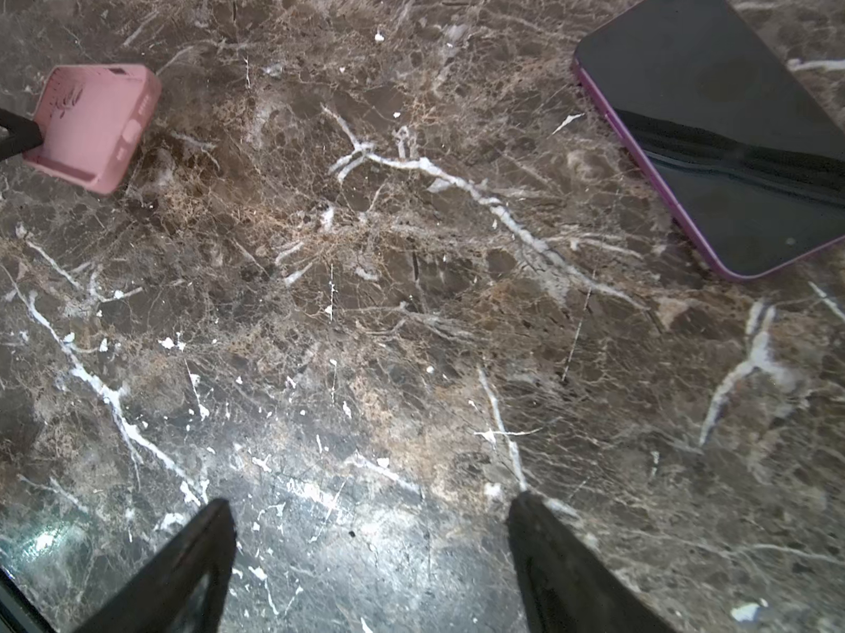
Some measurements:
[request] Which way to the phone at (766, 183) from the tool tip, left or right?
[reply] Right
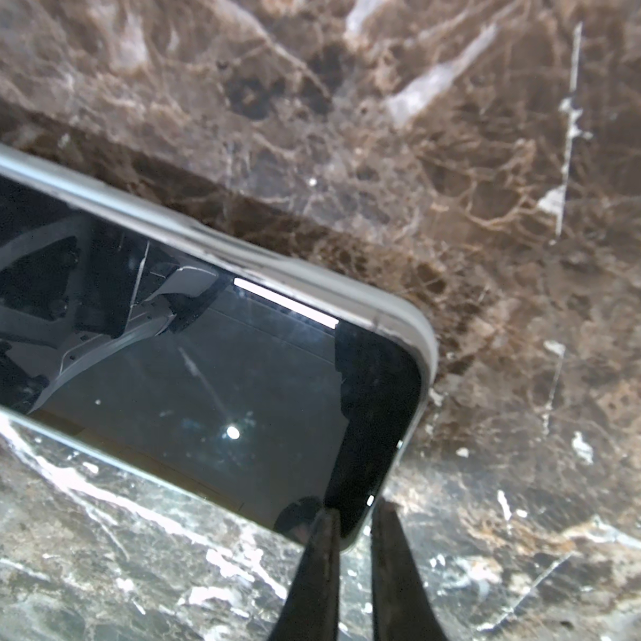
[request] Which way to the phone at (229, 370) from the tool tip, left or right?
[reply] Left
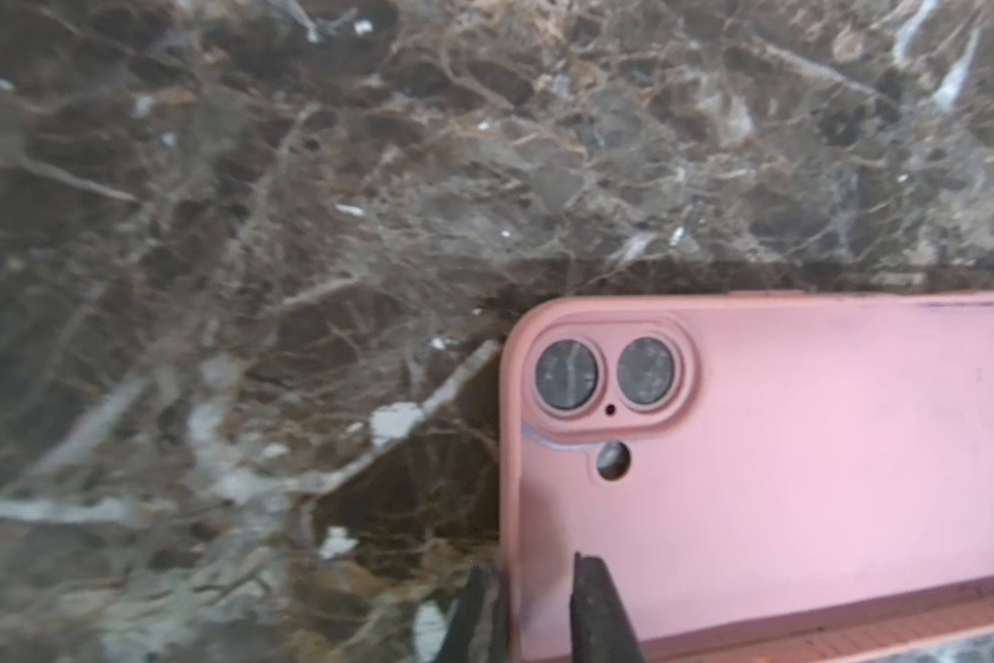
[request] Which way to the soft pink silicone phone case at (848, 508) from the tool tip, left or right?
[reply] Right
